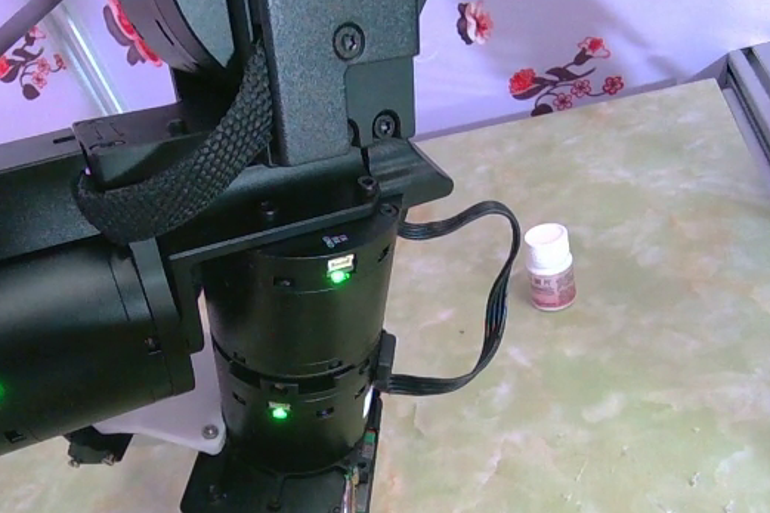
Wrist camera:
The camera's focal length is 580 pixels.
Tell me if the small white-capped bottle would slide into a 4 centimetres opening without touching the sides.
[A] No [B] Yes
[B]

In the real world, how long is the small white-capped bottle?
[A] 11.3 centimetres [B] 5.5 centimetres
[B]

